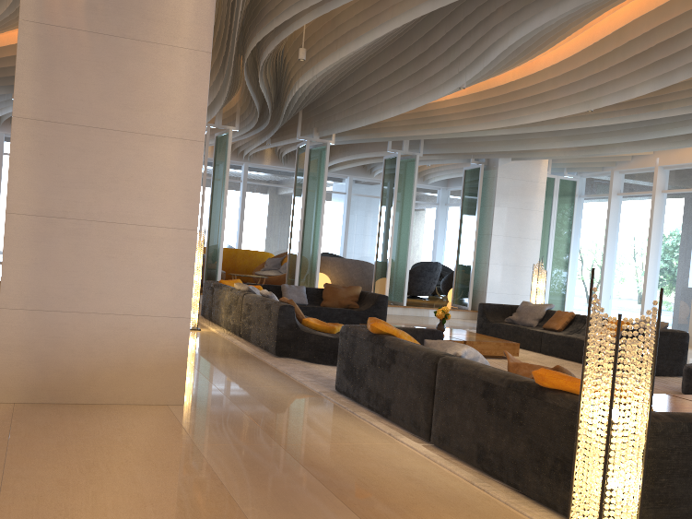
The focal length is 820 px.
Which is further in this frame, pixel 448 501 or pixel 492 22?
pixel 492 22

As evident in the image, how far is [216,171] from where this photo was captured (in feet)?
54.2

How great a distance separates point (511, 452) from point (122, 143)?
330 centimetres

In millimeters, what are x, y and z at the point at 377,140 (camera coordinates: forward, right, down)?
(16582, 636, -2396)

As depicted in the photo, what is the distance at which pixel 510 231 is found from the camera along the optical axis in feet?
58.2

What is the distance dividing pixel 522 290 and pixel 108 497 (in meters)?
15.1

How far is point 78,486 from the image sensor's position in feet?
12.4

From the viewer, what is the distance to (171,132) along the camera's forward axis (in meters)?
5.75

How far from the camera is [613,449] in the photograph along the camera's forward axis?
9.15 ft

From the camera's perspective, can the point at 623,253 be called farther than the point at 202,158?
Yes

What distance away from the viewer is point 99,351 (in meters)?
5.62

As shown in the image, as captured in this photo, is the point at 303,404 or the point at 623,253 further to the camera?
the point at 623,253

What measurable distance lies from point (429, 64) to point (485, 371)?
7.36 metres

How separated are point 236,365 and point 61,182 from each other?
3.04 meters

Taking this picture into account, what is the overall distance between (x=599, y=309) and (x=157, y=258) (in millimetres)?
3626

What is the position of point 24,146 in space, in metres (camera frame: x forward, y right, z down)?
(5.42, -2.10, -0.74)

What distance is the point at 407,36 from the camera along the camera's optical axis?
10704mm

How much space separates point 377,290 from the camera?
17.7 metres

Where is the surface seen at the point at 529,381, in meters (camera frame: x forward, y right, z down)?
(4.26, 0.97, 0.64)

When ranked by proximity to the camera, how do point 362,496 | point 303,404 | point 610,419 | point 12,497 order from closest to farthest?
point 610,419, point 12,497, point 362,496, point 303,404

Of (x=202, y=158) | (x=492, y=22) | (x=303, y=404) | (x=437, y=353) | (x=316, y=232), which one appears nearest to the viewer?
(x=437, y=353)

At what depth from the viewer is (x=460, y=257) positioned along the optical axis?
18507mm

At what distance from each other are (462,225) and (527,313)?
20.0 ft
